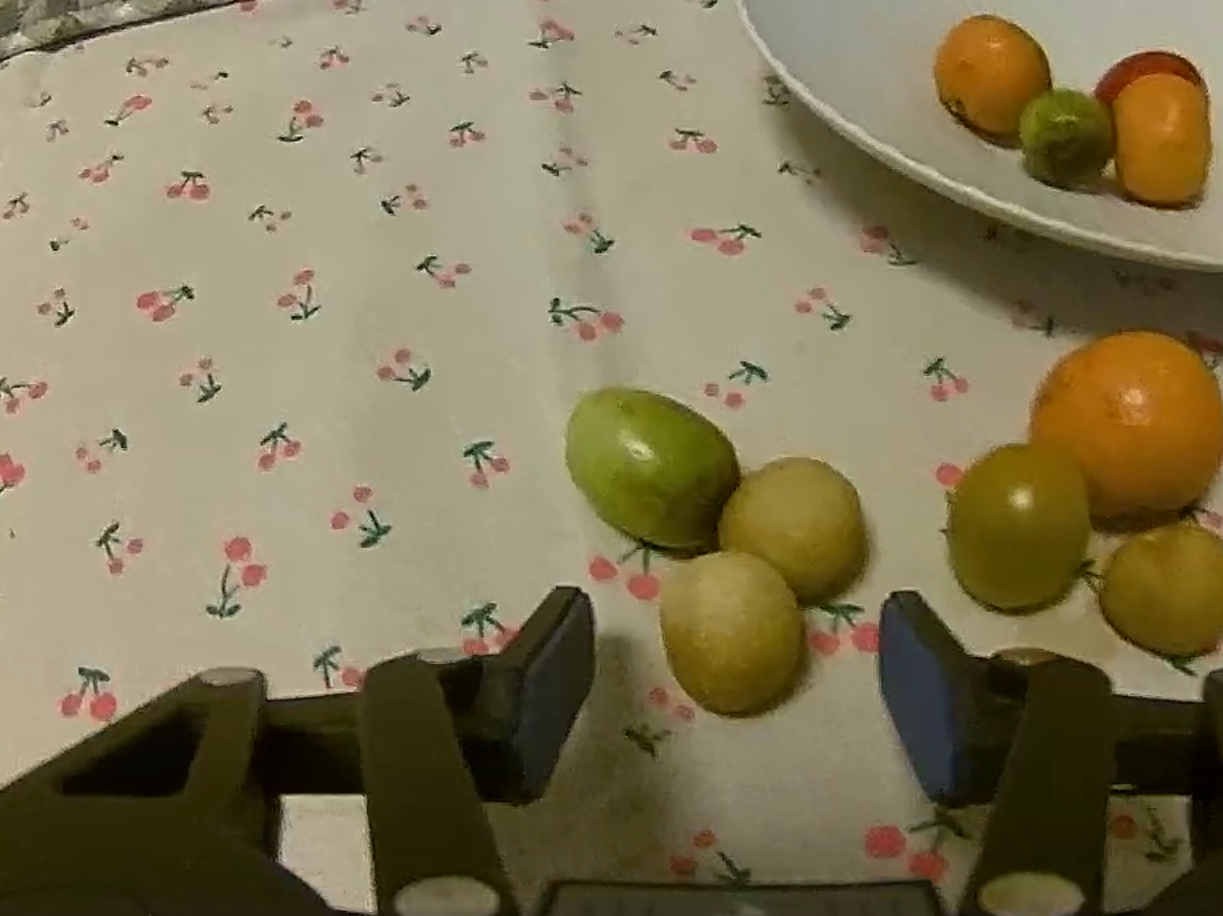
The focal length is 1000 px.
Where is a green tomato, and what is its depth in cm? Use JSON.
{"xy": [1019, 526], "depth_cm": 18.0}
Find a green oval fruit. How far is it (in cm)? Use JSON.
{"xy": [652, 466], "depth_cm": 18.5}
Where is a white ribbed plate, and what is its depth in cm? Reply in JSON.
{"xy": [846, 3], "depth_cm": 30.0}
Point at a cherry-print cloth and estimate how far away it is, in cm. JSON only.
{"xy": [86, 310], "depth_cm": 22.8}
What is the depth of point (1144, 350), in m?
0.193
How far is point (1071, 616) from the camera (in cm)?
19.0
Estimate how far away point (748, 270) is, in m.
0.250
